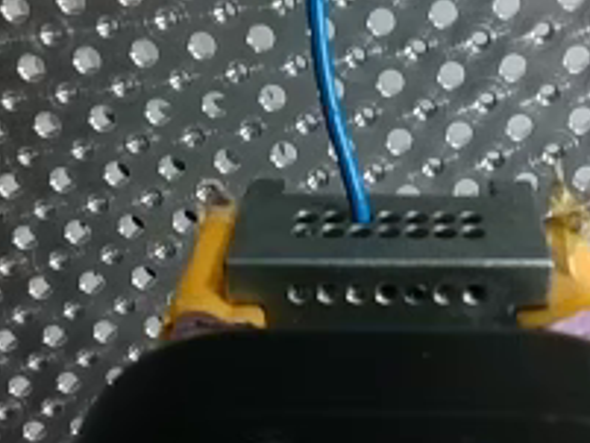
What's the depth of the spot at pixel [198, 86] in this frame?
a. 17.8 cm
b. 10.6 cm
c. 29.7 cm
c.
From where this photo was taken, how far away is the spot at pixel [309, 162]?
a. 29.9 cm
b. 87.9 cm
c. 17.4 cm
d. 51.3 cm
a.
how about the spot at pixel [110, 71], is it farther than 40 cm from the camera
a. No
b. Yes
a.
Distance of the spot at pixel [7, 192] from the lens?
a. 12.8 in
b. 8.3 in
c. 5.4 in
a.
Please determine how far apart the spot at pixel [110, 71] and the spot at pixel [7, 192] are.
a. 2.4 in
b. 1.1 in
a.
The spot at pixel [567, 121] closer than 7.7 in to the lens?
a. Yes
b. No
b.
